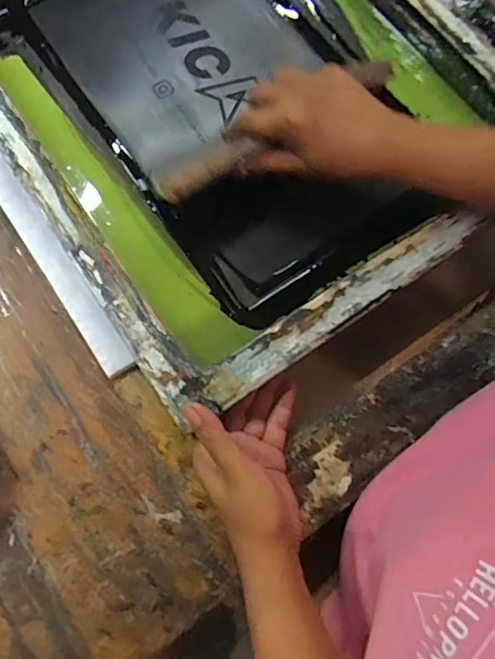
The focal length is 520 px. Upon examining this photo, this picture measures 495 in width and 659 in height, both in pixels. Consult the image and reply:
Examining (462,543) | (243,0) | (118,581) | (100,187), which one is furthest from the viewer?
(243,0)

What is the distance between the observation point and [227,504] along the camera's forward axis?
39.0 cm

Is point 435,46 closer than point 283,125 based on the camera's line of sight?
No

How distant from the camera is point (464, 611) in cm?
25.5

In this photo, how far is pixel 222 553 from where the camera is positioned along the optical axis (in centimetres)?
44.8

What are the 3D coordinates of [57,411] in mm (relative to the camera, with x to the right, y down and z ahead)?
(-170, 72, 456)

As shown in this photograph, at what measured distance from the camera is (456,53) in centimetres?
53.1

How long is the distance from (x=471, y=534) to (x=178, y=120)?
1.459ft

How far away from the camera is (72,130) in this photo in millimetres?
506

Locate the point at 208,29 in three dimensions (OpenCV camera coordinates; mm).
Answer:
(-45, -331, 558)

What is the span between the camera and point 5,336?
46.7 cm

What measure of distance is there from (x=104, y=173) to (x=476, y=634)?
1.475 feet

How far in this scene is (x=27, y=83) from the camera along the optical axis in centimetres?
51.3

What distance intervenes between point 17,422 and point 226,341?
198mm

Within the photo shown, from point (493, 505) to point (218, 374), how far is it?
0.209 m

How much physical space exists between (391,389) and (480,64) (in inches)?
13.18

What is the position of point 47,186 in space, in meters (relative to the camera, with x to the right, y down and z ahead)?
(-0.178, -0.128, 0.444)

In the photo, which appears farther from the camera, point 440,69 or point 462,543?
point 440,69

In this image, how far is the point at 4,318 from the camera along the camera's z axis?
46.9cm

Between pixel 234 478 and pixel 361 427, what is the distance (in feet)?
0.493

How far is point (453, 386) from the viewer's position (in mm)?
505

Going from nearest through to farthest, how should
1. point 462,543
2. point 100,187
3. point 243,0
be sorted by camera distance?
point 462,543 < point 100,187 < point 243,0

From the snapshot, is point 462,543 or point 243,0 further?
point 243,0
